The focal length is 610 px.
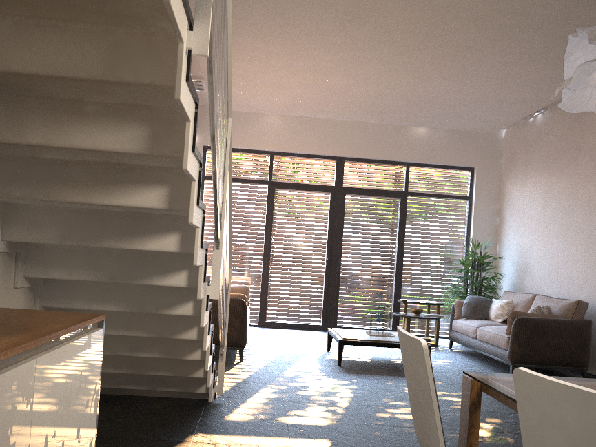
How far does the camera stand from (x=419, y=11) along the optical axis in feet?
18.1

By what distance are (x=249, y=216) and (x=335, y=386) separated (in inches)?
195

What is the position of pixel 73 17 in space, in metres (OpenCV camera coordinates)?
(-0.67, -0.61, 1.85)

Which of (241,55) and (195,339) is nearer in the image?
(195,339)

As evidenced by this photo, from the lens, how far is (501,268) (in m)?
9.95

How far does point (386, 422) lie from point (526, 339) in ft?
9.78

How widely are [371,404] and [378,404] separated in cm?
6

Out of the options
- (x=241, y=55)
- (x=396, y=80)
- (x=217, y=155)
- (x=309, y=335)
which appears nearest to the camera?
(x=217, y=155)

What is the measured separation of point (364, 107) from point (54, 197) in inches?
273

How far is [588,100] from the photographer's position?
2104 mm

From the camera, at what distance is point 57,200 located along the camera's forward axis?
243 centimetres

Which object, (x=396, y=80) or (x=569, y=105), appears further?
(x=396, y=80)

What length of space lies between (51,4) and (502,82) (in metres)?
6.50

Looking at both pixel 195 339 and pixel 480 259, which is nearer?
pixel 195 339

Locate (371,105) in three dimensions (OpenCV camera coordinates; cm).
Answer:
(105, -168, 880)

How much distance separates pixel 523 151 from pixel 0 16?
879 centimetres

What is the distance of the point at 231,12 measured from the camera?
110 inches

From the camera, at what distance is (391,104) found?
341 inches

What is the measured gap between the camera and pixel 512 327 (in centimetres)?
678

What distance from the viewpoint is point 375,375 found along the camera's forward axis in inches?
247

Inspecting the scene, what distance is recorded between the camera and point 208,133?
9986mm

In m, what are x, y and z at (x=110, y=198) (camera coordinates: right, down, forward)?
(-0.75, -0.10, 2.45)

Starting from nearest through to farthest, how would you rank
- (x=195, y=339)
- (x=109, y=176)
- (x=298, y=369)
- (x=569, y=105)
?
(x=569, y=105), (x=109, y=176), (x=195, y=339), (x=298, y=369)
